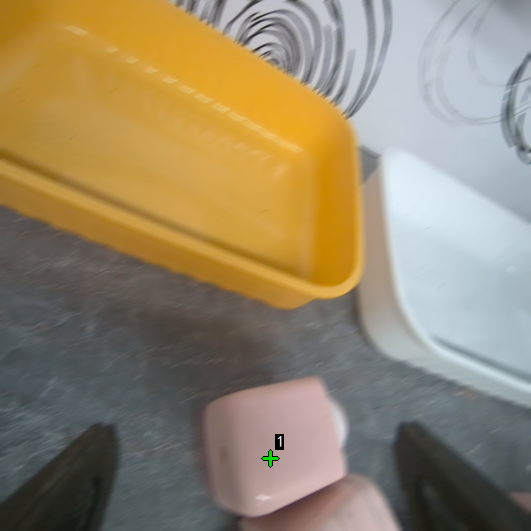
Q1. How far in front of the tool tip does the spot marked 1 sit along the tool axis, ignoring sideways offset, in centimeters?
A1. 3 centimetres or so.

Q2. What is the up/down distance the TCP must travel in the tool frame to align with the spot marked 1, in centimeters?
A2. 6 centimetres down relative to the gripper axis.

